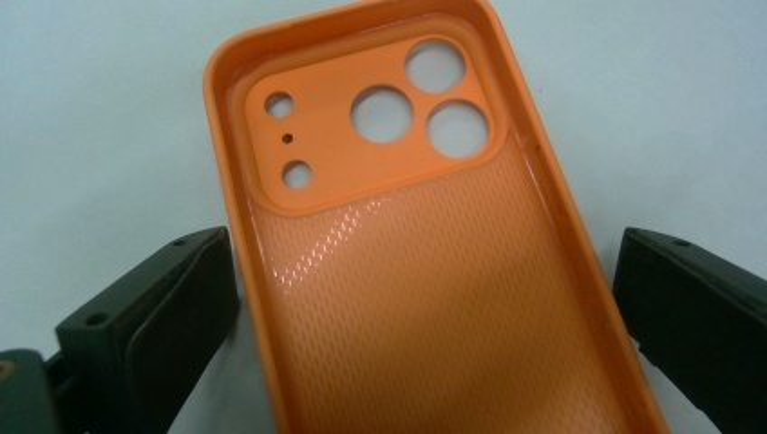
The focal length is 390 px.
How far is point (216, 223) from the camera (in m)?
0.10
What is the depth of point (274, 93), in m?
0.10
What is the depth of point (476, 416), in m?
0.09
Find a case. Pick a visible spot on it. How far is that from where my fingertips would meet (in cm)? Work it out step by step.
Where the fingertips would meet: pixel (419, 239), depth ~ 11.2 cm
Case: pixel (435, 272), depth ~ 9.3 cm
Ahead = object depth - fingertip depth = 9.3 - 11.2 = -1.9 cm
Right of the fingertips ~ 0.2 cm
Down from the fingertips ~ 0.7 cm
Distance = sqrt(ahead**2 + right**2 + down**2) = sqrt((-1.9)**2 + 0.2**2 + 0.7**2) = 2.0 cm
